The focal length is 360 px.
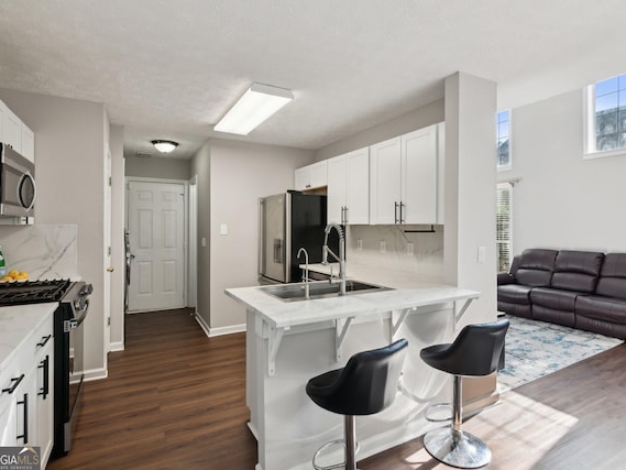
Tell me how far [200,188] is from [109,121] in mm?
1550

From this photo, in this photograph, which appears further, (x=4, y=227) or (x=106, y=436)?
(x=4, y=227)

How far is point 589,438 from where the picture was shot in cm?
220

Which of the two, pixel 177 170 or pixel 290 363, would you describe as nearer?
pixel 290 363

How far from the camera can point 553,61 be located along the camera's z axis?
236 centimetres

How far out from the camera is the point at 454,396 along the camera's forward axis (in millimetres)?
2171

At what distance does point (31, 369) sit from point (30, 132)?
207cm

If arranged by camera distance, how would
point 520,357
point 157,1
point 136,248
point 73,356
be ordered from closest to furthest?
1. point 157,1
2. point 73,356
3. point 520,357
4. point 136,248

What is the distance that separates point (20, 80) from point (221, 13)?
1.90 meters

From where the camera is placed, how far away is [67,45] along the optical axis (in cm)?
222

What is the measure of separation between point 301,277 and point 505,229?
13.4 ft

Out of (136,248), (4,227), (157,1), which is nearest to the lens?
(157,1)

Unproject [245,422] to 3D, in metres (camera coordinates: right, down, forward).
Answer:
(-0.45, 1.27, 2.48)

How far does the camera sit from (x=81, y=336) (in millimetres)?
2517

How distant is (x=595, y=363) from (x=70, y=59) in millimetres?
5013

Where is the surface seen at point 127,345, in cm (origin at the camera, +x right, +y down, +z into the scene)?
(-208, 124, 413)

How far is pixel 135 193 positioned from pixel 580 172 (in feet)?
21.8

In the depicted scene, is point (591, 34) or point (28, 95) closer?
point (591, 34)

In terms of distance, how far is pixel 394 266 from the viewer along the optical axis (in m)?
3.70

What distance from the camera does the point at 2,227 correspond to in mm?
2846

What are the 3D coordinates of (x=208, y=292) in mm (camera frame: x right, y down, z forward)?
(-1305, 717, 4579)

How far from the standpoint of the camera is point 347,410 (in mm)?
1587

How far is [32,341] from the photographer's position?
1708 millimetres
